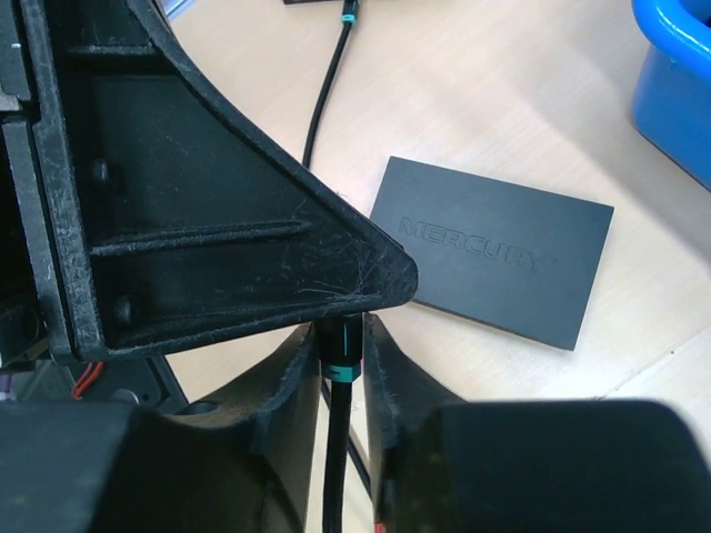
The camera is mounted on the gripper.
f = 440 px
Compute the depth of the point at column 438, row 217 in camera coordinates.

31.0 cm

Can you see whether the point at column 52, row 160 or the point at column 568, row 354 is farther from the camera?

The point at column 568, row 354

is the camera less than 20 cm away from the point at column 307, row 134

No

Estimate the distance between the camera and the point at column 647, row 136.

29.9 cm

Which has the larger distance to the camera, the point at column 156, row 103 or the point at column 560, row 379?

The point at column 560, row 379

